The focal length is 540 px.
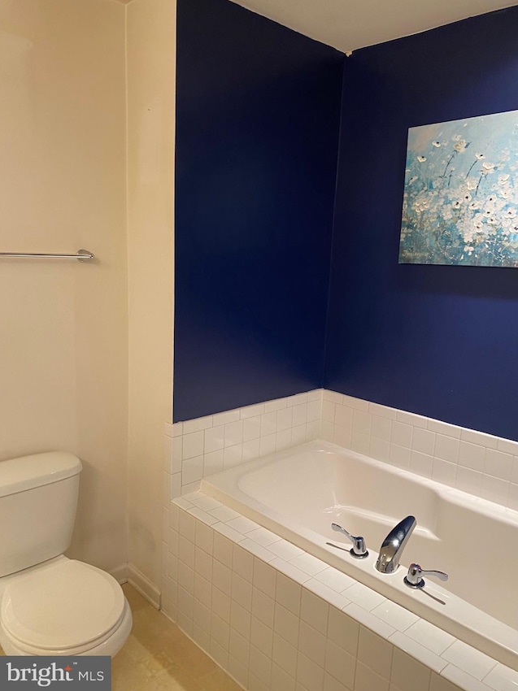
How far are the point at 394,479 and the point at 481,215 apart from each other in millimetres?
1181

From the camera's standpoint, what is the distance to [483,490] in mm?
2196

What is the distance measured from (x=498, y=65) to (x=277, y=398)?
163cm

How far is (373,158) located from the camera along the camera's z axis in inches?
97.5

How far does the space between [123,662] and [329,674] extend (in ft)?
2.74

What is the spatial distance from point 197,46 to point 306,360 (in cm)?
144

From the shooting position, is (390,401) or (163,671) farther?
(390,401)

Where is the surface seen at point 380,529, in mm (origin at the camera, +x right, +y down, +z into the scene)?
(540, 815, 2388)

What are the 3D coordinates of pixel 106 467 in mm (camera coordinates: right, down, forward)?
(-660, 527, 2341)

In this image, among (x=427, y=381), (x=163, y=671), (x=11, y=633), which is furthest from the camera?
(x=427, y=381)

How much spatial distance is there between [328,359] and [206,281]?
90 centimetres

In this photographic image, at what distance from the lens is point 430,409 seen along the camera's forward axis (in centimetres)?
237

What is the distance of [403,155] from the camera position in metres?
2.36

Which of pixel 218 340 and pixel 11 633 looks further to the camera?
pixel 218 340

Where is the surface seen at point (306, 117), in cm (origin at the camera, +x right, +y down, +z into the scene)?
(21, -103, 243)

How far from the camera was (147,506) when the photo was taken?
7.61ft

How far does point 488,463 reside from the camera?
2.17m

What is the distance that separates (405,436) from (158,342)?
1185 millimetres

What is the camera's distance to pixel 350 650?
5.06ft

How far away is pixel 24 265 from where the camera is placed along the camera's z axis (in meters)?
1.99

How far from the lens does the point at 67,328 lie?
213cm

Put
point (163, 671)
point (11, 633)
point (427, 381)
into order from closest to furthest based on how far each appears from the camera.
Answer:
point (11, 633), point (163, 671), point (427, 381)
